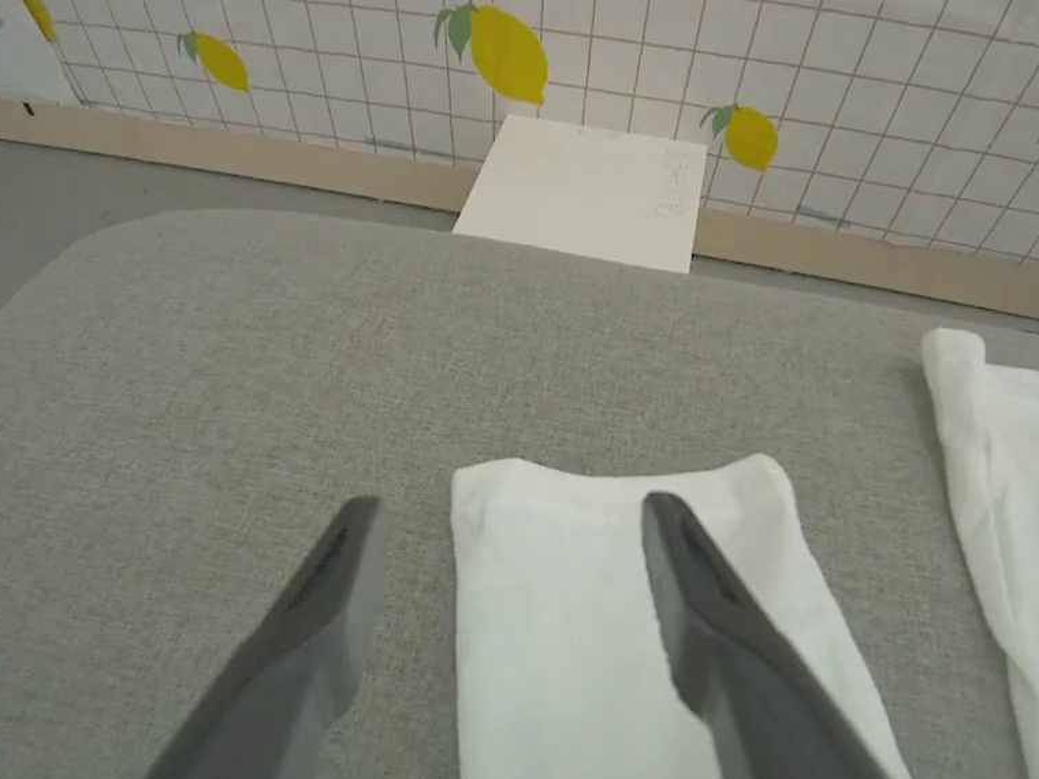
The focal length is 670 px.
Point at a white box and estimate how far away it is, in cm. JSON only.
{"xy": [591, 190], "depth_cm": 66.9}
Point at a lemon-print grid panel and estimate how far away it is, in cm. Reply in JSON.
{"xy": [849, 96], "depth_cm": 63.2}
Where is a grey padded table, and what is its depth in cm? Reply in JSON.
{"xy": [96, 477], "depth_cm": 22.8}
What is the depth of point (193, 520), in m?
0.22
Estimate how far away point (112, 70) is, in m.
0.82
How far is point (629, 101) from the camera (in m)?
0.69
